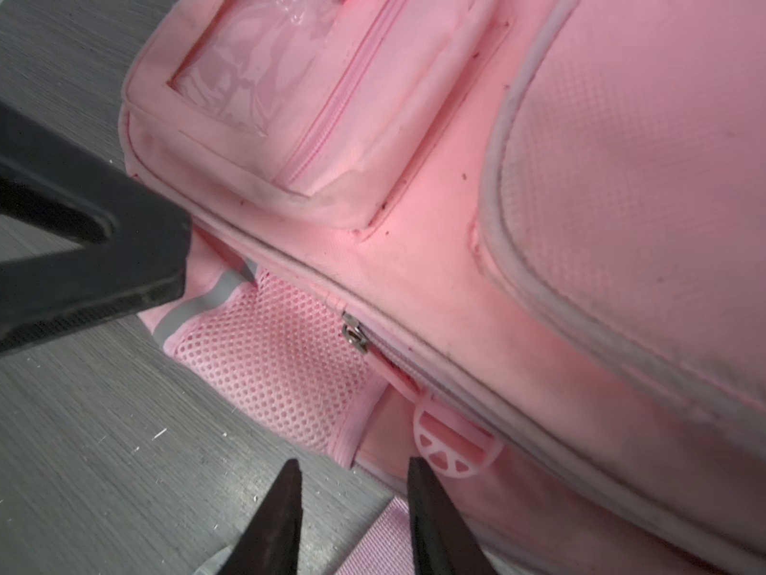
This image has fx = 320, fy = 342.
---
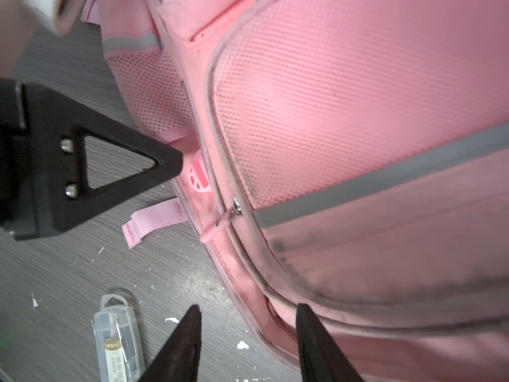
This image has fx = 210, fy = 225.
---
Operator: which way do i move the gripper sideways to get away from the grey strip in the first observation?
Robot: right
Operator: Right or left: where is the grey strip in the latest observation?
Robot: right
